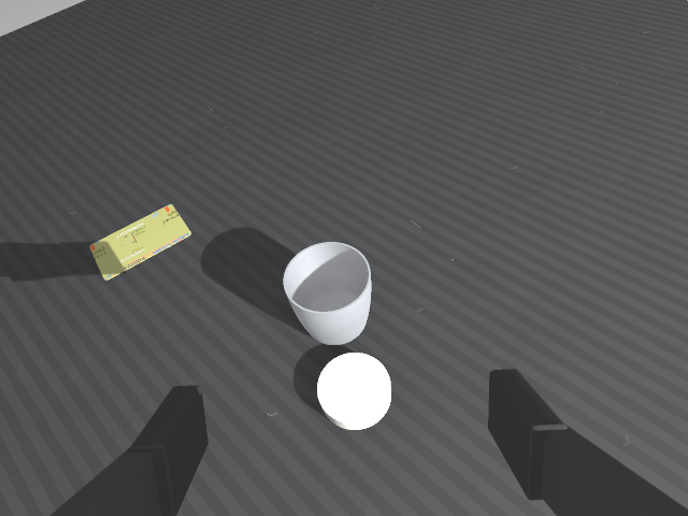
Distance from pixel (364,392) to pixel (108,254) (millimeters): 281 millimeters
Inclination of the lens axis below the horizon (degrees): 51 deg
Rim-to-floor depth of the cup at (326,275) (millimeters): 53 millimeters
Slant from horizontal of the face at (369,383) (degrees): 0 deg
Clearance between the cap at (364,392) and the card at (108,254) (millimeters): 198 millimeters
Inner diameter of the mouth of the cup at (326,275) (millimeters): 58 millimeters
